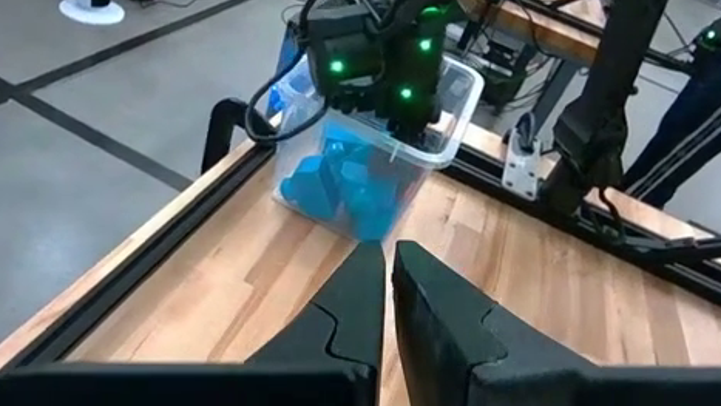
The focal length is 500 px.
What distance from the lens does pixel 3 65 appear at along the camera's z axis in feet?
6.333

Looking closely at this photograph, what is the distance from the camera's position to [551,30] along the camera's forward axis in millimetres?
1536

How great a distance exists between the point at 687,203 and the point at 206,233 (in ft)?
8.758

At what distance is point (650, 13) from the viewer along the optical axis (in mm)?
528

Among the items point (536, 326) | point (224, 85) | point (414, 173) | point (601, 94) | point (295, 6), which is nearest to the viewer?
point (414, 173)

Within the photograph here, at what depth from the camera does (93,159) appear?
5.588 feet

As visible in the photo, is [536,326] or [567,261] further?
[567,261]

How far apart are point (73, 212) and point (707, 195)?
288.9 cm

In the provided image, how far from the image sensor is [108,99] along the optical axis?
1.979 metres

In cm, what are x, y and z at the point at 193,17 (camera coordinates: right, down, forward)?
(-93.3, -103.5, 271.4)

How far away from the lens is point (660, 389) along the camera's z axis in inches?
1.41

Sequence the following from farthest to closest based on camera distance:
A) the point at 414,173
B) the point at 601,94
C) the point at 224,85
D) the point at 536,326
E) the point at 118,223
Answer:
the point at 224,85, the point at 118,223, the point at 601,94, the point at 536,326, the point at 414,173

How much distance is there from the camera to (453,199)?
678 millimetres

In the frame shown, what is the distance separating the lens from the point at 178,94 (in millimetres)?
2143

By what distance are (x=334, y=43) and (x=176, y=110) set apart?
71.11 inches

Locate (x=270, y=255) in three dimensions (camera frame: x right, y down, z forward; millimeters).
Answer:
(-91, 53, 508)

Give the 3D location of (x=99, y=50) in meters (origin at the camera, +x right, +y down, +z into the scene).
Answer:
(-1.201, -0.703, 2.222)

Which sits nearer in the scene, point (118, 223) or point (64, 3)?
point (118, 223)

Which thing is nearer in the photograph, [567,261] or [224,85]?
[567,261]

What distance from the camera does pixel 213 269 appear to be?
473mm

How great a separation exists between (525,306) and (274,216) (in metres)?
0.297

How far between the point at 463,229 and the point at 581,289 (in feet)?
0.517

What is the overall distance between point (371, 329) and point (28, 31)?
8.813 feet
